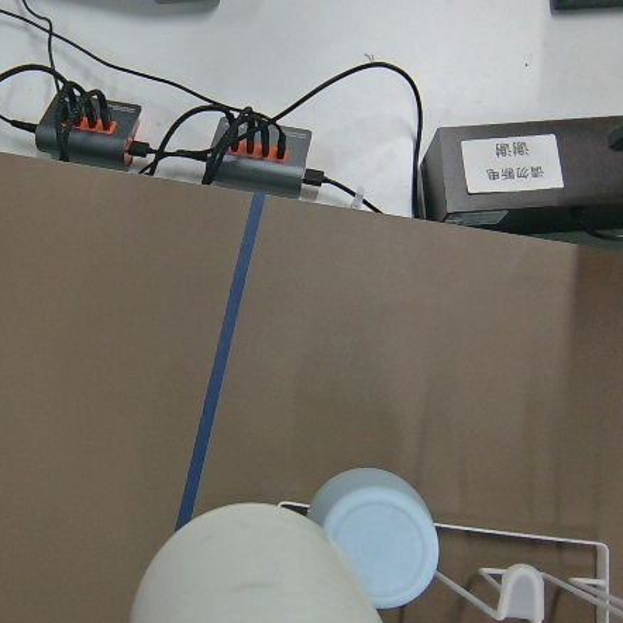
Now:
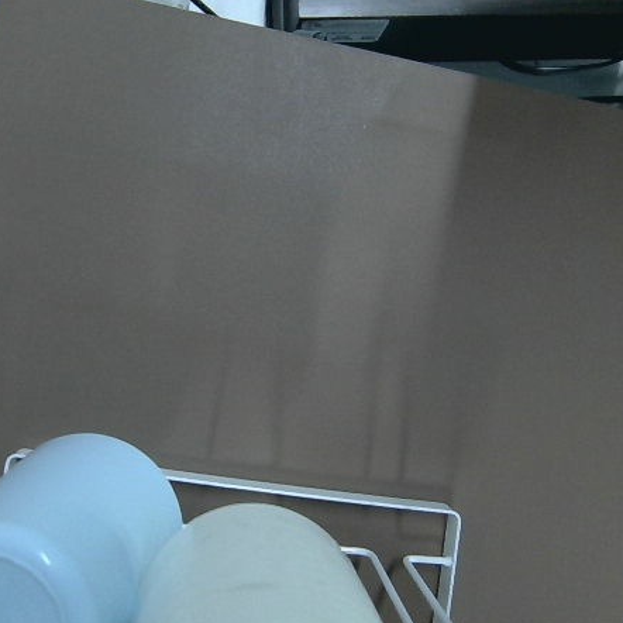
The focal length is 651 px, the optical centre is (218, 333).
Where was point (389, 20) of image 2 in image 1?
[508, 211]
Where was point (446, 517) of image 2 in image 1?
[595, 549]
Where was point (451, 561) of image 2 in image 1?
[605, 582]
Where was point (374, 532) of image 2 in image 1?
[542, 560]
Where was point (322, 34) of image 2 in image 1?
[462, 222]
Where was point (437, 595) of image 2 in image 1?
[596, 612]
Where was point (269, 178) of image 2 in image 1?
[443, 314]
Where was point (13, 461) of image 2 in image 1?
[280, 508]
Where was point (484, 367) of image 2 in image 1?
[609, 439]
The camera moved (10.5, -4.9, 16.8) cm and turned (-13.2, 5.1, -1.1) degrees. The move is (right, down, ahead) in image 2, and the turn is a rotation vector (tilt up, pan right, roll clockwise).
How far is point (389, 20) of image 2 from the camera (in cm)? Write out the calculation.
Same point in image 1: (508, 211)
Lens distortion: small
Corrected for the turn = (508, 211) rotated by (13.2, -5.1, 1.1) degrees = (462, 59)
Disparity in x = 462 - 389 = 73 px
Pixels from centre = 462 - 218 = 244 px
Depth = (focal length · move right - pixels from centre · move ahead) / disparity = (651 · 10.5 - 244 · 16.8) / 73 = (6835.5 - 4099.2) / 73 = 2736.3 / 73 = 37.5 cm
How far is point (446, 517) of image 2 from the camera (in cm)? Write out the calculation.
Same point in image 1: (595, 549)
Lens distortion: small
Corrected for the turn = (595, 549) rotated by (13.2, -5.1, 1.1) degrees = (503, 392)
Disparity in y = 392 - 517 = -125 px
Pixels from centre = 392 - 333 = 59 px
Depth = (focal length · move down - pixels from centre · move ahead) / disparity = (651 · (-4.9) - 59 · 16.8) / (-125) = (-3189.9 - 991.2) / (-125) = -4181.1 / (-125) = 33.4 cm
